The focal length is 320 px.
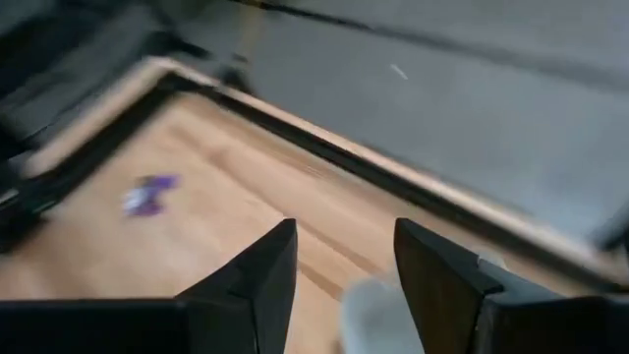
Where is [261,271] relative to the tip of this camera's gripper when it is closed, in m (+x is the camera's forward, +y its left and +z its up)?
(-0.043, 0.023, -0.002)

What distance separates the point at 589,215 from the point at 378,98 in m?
1.013

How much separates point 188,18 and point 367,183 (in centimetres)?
301.2

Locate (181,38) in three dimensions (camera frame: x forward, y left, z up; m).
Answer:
(2.509, 1.109, 1.095)

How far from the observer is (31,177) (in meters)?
0.544

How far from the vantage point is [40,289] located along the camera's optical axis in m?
0.454

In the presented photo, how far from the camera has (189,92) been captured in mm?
632

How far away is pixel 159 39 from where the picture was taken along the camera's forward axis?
251.0 centimetres

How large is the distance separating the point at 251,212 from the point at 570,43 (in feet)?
6.178

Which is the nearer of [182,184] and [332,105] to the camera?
[182,184]

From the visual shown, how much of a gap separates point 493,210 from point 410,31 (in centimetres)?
185.7

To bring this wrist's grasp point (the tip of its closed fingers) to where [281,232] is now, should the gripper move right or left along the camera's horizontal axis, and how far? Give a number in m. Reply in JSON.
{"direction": "left", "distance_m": 0.022}

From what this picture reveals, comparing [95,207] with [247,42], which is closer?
[95,207]

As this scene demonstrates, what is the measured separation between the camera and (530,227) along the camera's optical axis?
1.061 feet

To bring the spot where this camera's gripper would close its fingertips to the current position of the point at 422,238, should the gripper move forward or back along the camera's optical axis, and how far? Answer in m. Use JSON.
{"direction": "back", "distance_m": 0.022}

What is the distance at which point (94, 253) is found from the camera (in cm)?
46.7

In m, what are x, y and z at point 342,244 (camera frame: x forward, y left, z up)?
(0.379, -0.026, -0.081)

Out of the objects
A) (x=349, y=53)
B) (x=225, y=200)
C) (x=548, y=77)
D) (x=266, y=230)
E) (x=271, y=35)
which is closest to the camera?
(x=266, y=230)

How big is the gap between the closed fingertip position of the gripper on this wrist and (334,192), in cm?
31.3

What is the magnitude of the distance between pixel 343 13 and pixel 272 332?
2441mm

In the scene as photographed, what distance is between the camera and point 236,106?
1.837 feet

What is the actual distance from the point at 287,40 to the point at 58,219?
1.961 m

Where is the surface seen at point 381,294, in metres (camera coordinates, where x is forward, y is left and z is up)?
(0.286, -0.055, -0.107)

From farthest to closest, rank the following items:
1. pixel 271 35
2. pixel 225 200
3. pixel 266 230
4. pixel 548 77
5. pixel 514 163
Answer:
1. pixel 271 35
2. pixel 548 77
3. pixel 514 163
4. pixel 225 200
5. pixel 266 230

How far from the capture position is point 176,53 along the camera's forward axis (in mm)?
2445

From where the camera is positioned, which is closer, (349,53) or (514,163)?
(514,163)

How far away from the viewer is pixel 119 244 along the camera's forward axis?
46.4cm
